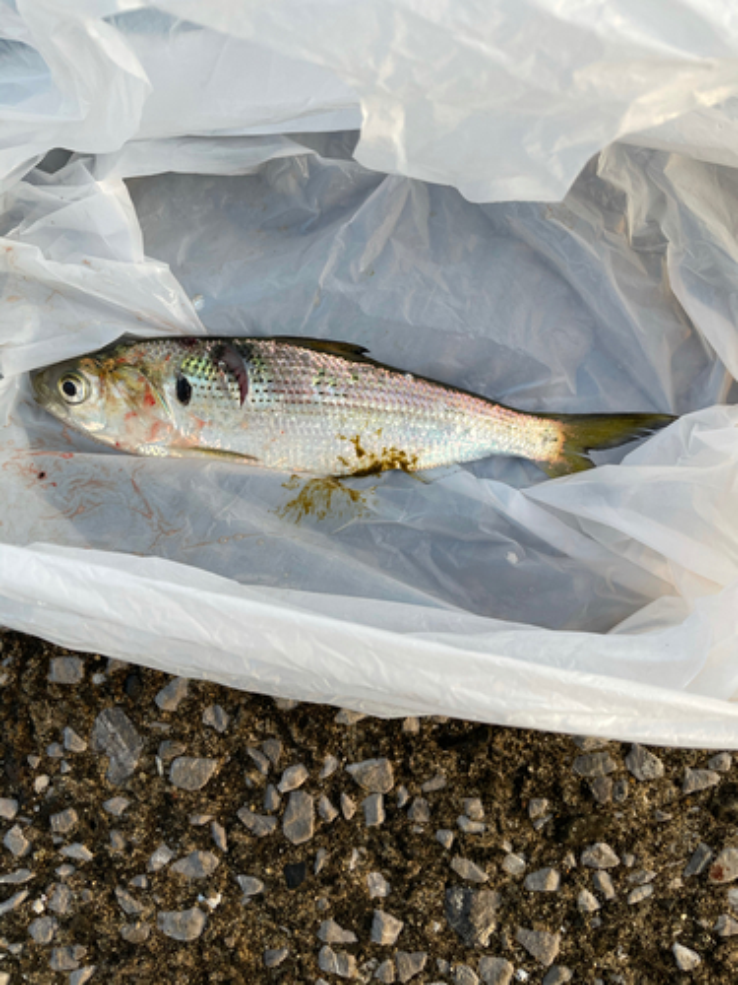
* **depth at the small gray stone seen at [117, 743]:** 29.0 cm
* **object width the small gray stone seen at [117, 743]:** 1.4 cm
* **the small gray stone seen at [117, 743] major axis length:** 2.1 cm
